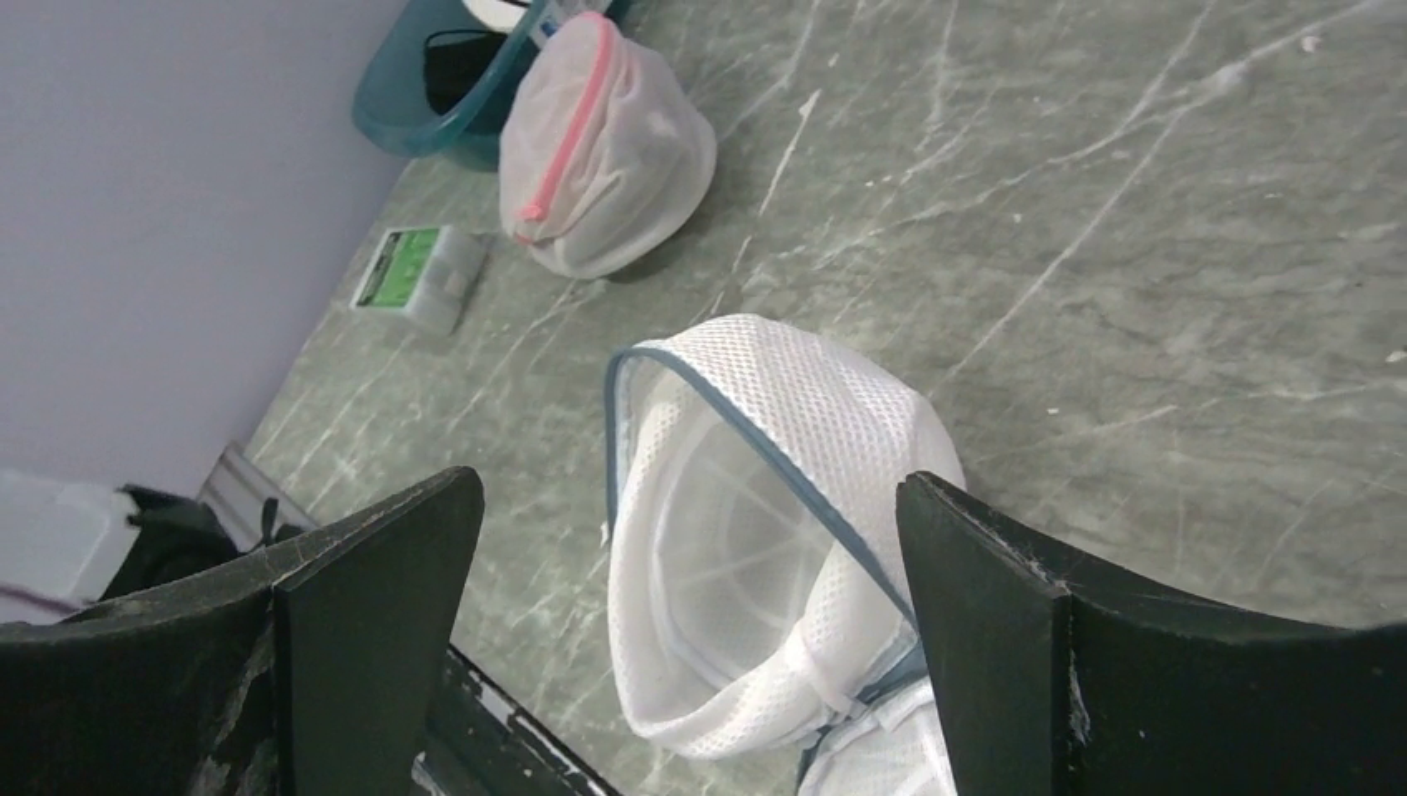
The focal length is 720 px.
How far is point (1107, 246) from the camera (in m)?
0.335
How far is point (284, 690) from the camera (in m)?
0.082
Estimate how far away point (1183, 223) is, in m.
0.321
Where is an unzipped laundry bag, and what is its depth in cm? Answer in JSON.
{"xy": [780, 431], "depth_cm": 25.7}
